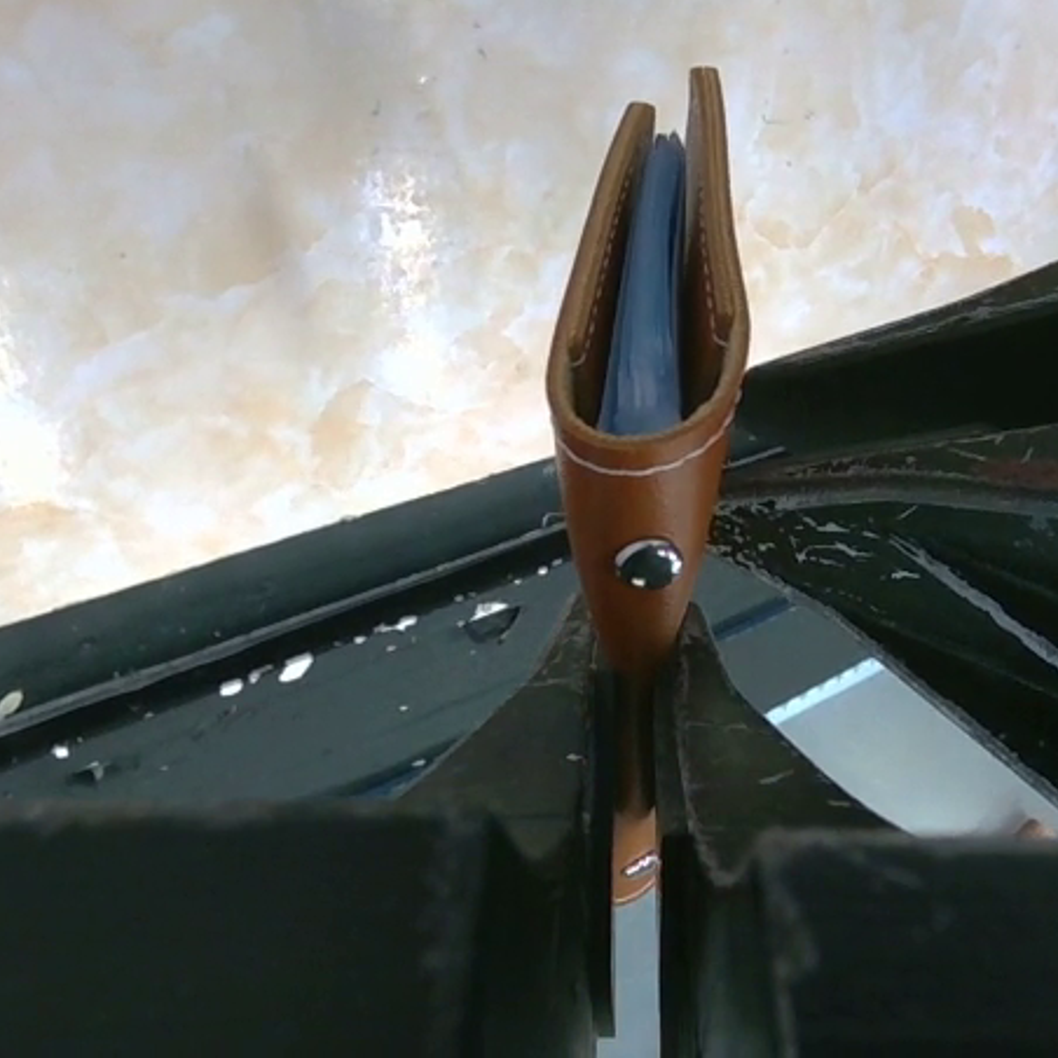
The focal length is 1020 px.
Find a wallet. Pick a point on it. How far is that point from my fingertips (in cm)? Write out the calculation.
Where the fingertips would meet: at (634, 628), depth: about 14.9 cm
Wallet: at (649, 354), depth: about 10.3 cm
Forward = object depth - fingertip depth = 10.3 - 14.9 = -4.6 cm
Right of the fingertips: about 0.2 cm
Down from the fingertips: about -3.4 cm
Total distance = sqrt(forward^2 + right^2 + down^2) = sqrt((-4.6)^2 + 0.2^2 + (-3.4)^2) = 5.7 cm
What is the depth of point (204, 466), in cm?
25.6
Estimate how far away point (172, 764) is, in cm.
28.7
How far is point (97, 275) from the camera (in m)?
0.223
